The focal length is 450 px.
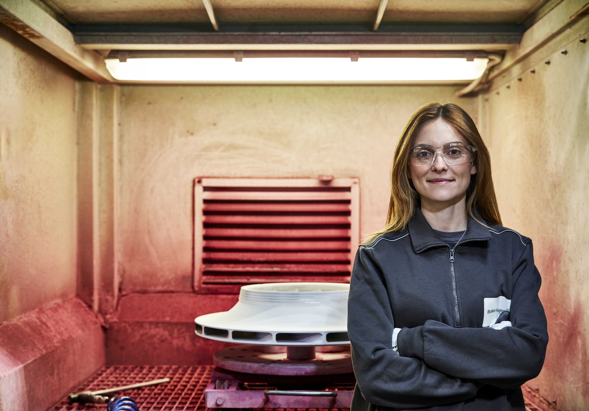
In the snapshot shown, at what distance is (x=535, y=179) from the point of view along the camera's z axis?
231 cm

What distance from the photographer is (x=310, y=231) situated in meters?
2.98

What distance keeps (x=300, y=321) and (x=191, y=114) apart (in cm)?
176

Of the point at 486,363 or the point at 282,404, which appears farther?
the point at 282,404

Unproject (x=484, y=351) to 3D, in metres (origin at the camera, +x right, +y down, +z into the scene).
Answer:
(0.51, 0.39, 1.21)

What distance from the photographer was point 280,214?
118 inches

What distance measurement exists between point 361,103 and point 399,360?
2.11m

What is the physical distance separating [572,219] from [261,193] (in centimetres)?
176

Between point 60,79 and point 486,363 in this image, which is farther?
point 60,79

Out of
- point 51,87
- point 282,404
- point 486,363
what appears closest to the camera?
point 486,363

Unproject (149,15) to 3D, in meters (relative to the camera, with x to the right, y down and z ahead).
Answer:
(-0.76, -0.99, 2.34)

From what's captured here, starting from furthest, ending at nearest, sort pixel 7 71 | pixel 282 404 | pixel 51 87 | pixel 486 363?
pixel 51 87 → pixel 7 71 → pixel 282 404 → pixel 486 363

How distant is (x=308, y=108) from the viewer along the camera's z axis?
119 inches

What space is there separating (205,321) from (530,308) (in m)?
1.27

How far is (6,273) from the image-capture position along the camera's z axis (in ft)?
7.11

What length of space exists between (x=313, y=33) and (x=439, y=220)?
1389mm

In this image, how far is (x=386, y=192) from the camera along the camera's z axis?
3.01 m

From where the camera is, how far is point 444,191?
1.37 metres

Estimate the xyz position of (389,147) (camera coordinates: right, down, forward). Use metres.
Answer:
(0.63, -0.39, 3.01)

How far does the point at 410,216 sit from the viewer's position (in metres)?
1.45

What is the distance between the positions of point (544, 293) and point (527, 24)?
54.4 inches

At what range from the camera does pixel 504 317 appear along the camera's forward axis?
1316 millimetres

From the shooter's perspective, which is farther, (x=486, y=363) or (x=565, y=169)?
(x=565, y=169)
